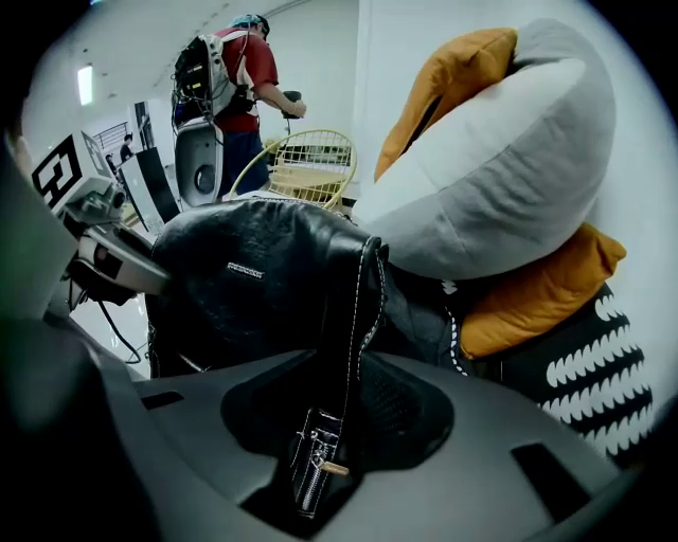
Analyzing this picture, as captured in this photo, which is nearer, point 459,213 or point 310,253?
point 310,253

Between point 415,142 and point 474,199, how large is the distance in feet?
0.515

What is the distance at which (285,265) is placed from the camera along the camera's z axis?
0.109 meters

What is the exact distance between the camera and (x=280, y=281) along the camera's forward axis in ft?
0.361

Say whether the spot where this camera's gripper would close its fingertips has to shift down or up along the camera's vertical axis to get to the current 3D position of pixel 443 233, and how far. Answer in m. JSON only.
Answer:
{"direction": "up", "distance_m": 0.106}

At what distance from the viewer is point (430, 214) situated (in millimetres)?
187

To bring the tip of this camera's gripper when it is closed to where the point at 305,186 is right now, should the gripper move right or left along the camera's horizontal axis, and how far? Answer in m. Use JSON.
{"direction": "left", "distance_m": 0.175}

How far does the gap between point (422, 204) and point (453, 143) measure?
0.282 ft

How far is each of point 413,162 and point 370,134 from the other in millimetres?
1402

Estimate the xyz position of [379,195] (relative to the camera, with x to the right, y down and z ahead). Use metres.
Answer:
(0.080, -0.151, 0.289)

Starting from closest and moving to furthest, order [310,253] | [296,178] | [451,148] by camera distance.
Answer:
[310,253]
[451,148]
[296,178]

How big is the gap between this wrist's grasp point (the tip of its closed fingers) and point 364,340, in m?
0.028

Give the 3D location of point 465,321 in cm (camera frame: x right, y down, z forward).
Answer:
(28.1, 10.7, 29.4)

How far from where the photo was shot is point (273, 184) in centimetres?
82.8

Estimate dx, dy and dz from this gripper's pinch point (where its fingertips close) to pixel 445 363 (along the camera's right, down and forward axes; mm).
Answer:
(227, 135, 163)

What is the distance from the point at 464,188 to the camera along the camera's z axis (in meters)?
0.137

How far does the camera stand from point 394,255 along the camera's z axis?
30.1 cm

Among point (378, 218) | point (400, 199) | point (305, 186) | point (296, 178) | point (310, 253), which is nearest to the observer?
point (310, 253)

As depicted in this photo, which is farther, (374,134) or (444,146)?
(374,134)

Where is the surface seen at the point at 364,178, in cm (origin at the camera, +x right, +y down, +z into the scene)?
(25.2, -91.4, 140.6)

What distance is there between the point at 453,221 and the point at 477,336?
0.834 feet

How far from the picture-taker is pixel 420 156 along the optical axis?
18.7 cm

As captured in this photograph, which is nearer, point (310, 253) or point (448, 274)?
point (310, 253)

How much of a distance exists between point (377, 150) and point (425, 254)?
1.426 meters

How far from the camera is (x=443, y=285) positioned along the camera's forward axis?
1.232ft

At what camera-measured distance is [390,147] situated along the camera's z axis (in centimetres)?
33.7

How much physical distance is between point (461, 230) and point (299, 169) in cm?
126.5
